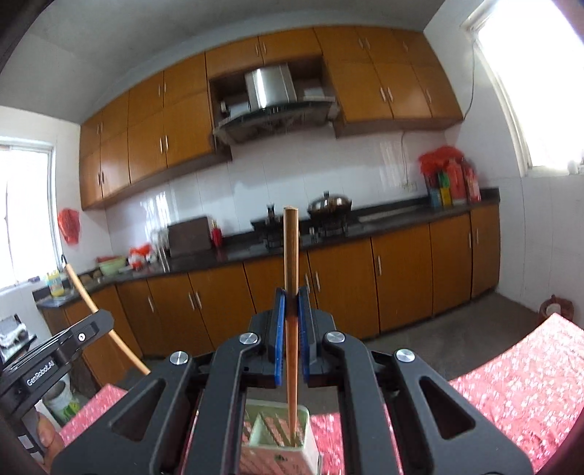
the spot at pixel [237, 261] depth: 1.3 metres
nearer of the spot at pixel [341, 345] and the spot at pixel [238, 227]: the spot at pixel [341, 345]
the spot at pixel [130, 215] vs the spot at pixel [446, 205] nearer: the spot at pixel [446, 205]
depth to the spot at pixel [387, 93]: 1.3 metres
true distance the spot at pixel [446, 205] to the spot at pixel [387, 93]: 1.0 metres
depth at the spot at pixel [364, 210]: 1.7 metres
